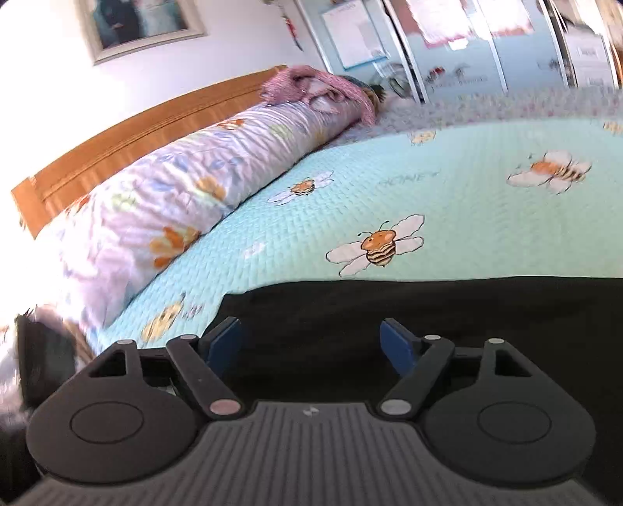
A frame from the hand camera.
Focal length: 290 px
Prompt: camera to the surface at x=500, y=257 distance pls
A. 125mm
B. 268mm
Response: B. 268mm

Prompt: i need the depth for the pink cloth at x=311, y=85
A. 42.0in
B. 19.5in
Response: A. 42.0in

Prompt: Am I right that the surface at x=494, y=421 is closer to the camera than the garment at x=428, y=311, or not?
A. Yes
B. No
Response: A. Yes

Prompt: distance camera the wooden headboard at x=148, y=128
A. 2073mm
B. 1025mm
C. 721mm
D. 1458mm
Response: B. 1025mm

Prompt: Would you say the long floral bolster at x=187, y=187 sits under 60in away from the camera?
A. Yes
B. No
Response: A. Yes

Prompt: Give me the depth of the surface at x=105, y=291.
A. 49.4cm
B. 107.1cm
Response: A. 49.4cm

